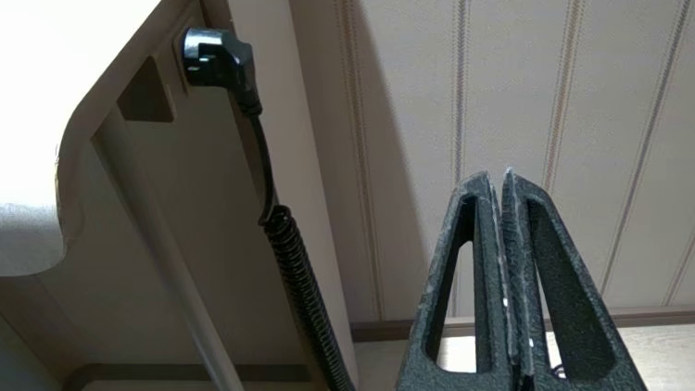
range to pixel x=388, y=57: 60.5cm.
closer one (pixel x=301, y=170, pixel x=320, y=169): Pixel x=301, y=170.
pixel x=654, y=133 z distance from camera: 65.4cm.
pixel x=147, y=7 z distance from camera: 34.5cm.
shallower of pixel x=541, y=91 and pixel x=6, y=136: Pixel x=6, y=136.
